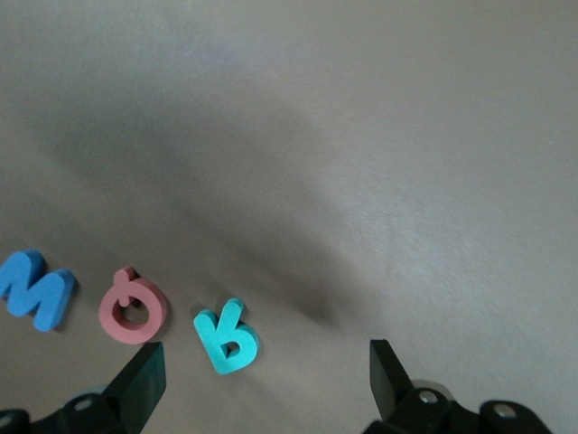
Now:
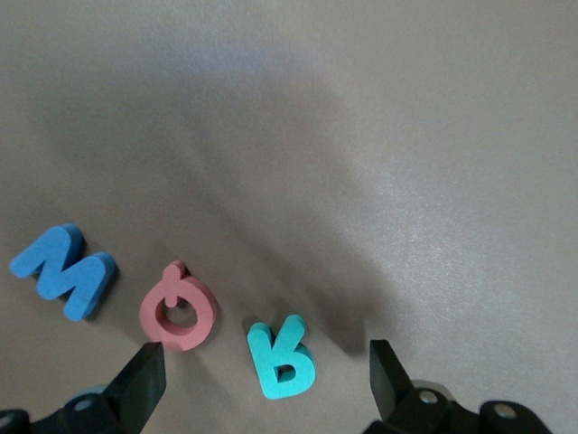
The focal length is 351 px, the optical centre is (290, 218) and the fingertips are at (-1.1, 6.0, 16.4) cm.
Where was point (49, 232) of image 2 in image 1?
[11, 258]
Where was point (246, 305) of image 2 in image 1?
[191, 295]
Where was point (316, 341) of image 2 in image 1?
[255, 317]
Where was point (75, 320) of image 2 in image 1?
[45, 331]
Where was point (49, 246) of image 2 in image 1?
[13, 270]
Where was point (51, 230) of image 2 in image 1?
[14, 256]
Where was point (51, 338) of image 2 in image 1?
[27, 350]
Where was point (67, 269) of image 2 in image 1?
[31, 288]
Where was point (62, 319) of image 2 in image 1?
[33, 331]
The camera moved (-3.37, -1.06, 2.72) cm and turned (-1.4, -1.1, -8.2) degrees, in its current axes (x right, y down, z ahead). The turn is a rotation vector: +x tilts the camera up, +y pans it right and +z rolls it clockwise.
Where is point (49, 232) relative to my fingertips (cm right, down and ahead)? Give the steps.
In image 1: (11, 258)
Lens distortion: small
With the camera's turn undone = (11, 258) rotated by (1.4, 1.1, 8.2) degrees = (20, 210)
Shift in x = 20 − 49 = -29 px
Pixels from centre = 20 − 290 = -270 px
Depth = (focal length × move right − pixels from centre × move ahead) ÷ shift = (351 × (-3.37) − (-270) × 2.72) ÷ (-29) = (-1182.87 − (-734.4)) ÷ (-29) = -448.47 ÷ (-29) = 15.5 cm
Right of the camera = (x − centre x) × depth ÷ focal length = (49 − 290) × 15.5 ÷ 351 = -10.6 cm
Down from the camera = (y − centre y) × depth ÷ focal length = (232 − 218) × 15.5 ÷ 351 = 0.6 cm
Offset = (right, down, depth) − fingertips = (-10.6, 0.6, 15.5) − (-1.1, 6.0, 16.4) = (-9.5, -5.4, -0.9) cm
Between the fingers? no
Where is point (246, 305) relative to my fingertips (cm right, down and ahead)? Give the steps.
In image 1: (191, 295)
Lens distortion: small
With the camera's turn undone = (191, 295) rotated by (1.4, 1.1, 8.2) degrees = (189, 271)
Shift in x = 189 − 246 = -57 px
Pixels from centre = 189 − 290 = -101 px
Depth = (focal length × move right − pixels from centre × move ahead) ÷ shift = (351 × (-3.37) − (-101) × 2.72) ÷ (-57) = (-1182.87 − (-274.72)) ÷ (-57) = -908.15 ÷ (-57) = 15.9 cm
Right of the camera = (x − centre x) × depth ÷ focal length = (246 − 290) × 15.9 ÷ 351 = -2.0 cm
Down from the camera = (y − centre y) × depth ÷ focal length = (305 − 218) × 15.9 ÷ 351 = 3.9 cm
Offset = (right, down, depth) − fingertips = (-2.0, 3.9, 15.9) − (-1.1, 6.0, 16.4) = (-0.9, -2.1, -0.5) cm
Between the fingers? no
